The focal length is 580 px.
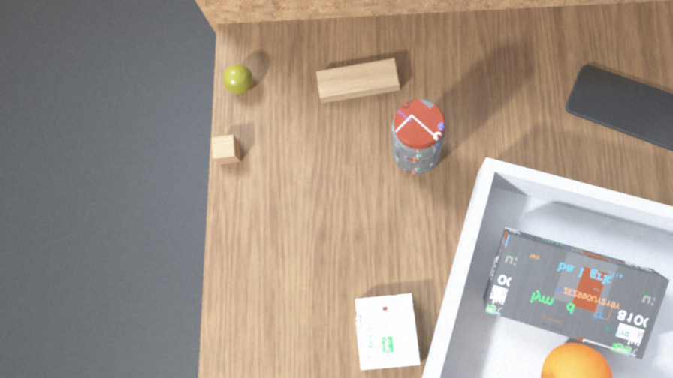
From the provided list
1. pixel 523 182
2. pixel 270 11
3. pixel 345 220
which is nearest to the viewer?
pixel 523 182

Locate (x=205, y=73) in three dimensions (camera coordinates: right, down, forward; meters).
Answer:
(-0.418, -0.368, 1.858)

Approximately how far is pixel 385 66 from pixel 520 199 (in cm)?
25.8

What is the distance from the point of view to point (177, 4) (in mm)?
1926

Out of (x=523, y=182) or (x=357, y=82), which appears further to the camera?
(x=357, y=82)

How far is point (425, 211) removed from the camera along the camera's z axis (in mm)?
782

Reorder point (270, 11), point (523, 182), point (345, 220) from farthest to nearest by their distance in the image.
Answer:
point (270, 11) → point (345, 220) → point (523, 182)

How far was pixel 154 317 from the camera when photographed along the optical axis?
5.563 ft

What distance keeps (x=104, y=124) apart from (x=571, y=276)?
1587 mm

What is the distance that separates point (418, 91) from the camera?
82.2 cm

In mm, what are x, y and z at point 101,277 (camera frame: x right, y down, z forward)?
(-702, 266, 1739)

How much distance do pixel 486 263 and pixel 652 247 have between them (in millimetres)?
208

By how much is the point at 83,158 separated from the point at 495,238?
1.478 m

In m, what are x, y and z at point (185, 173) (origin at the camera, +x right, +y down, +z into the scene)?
(-0.465, -0.047, 1.787)

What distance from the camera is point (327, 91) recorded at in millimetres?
811

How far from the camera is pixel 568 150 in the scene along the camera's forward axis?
0.781m

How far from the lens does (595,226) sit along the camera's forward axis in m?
0.752

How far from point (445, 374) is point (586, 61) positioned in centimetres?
46.6

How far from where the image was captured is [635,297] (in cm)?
65.8

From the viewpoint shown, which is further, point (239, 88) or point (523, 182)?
point (239, 88)

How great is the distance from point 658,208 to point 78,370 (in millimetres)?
1587

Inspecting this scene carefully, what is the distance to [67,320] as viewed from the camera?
1.720 m
